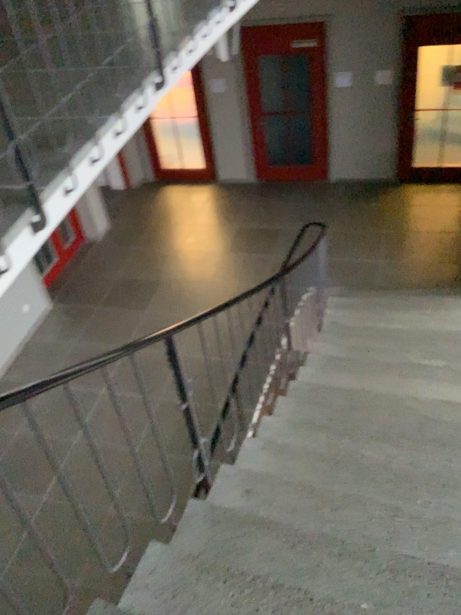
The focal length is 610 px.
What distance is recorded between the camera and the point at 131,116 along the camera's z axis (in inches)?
125

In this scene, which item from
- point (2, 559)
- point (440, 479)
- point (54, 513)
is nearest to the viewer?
point (2, 559)

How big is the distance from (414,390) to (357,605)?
2.22 m

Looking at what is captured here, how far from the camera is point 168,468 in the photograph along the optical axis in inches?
89.4

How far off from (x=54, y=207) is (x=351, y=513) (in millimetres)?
1733

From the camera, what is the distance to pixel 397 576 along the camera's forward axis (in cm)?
213

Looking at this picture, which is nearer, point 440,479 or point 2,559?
point 2,559

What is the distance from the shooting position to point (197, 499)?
2.51 metres

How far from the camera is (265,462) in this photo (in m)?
2.88

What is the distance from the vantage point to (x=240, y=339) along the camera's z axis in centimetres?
288

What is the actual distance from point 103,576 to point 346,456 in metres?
1.47

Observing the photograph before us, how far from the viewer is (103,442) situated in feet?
5.94

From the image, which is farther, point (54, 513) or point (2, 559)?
point (54, 513)

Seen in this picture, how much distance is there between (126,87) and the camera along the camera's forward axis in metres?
3.21

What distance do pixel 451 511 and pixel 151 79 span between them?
107 inches

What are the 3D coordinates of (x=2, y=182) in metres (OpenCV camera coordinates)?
(-0.95, -0.52, 2.52)

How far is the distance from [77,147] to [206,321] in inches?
41.0

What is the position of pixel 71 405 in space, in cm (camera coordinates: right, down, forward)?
(-42, 26, 162)

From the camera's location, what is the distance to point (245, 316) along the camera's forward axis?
116 inches

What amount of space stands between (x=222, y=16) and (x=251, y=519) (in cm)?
348

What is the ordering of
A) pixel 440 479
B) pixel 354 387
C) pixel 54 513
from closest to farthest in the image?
pixel 54 513, pixel 440 479, pixel 354 387

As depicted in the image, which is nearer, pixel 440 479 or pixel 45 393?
pixel 45 393

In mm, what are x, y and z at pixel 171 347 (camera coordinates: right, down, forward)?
(-207, 142, 2153)
